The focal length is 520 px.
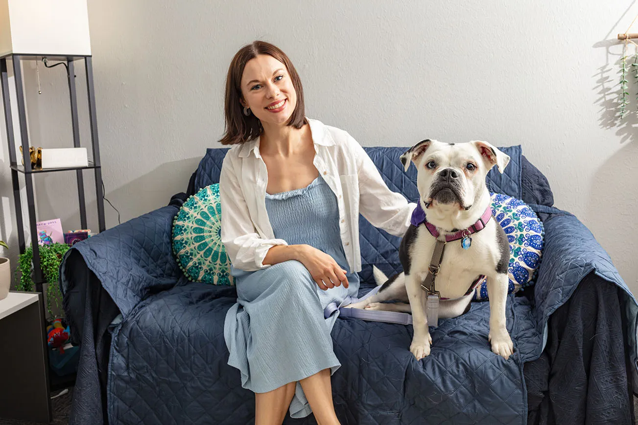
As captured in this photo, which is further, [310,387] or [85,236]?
[85,236]

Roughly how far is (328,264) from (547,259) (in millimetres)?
713

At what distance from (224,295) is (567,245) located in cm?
115

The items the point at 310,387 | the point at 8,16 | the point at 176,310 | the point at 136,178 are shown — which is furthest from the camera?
the point at 136,178

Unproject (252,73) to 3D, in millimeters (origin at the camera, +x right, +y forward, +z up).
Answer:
(-204, 1602, 430)

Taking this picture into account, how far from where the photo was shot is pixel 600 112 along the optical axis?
2.13 metres

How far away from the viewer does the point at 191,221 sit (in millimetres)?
2055

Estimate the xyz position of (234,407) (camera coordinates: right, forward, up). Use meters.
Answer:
(-0.25, 1.53, -0.58)

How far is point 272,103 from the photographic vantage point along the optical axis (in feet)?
5.28

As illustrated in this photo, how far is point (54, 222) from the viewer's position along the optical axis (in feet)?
7.63

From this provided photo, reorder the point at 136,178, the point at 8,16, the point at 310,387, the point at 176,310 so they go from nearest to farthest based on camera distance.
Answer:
the point at 310,387, the point at 176,310, the point at 8,16, the point at 136,178

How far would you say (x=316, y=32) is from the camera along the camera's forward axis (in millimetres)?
2305

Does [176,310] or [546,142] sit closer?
[176,310]

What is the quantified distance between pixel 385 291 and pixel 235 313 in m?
0.48

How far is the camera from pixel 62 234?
7.78ft

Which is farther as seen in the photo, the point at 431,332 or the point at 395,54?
the point at 395,54

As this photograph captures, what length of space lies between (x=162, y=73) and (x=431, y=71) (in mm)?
1253

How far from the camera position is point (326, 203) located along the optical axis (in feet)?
5.56

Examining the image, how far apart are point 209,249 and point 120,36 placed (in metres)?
1.23

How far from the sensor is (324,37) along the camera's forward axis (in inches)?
90.6

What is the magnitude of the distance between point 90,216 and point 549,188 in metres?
2.18

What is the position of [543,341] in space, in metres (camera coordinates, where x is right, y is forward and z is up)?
(0.60, 1.38, -0.34)

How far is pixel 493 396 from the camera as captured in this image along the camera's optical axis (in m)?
1.36
